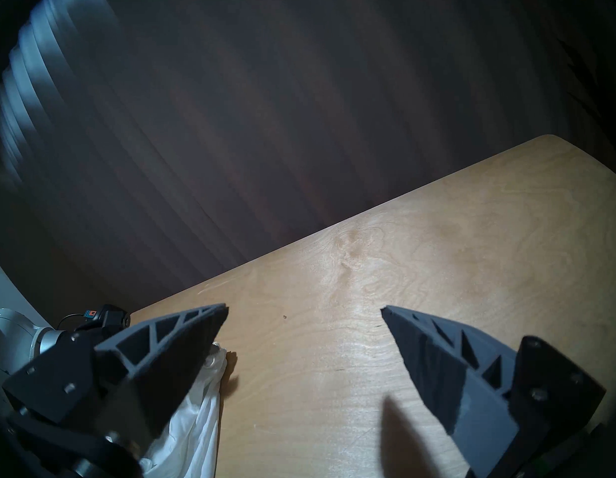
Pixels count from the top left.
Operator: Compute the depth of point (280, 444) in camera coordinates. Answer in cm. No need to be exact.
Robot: 17 centimetres
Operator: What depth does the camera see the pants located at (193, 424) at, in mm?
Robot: 224 millimetres
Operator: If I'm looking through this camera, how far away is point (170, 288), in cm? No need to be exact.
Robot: 156 centimetres
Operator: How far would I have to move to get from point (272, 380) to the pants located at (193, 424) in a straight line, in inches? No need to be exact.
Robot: 4 inches
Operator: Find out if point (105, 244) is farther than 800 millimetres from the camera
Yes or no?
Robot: yes
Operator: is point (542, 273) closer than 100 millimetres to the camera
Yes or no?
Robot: no
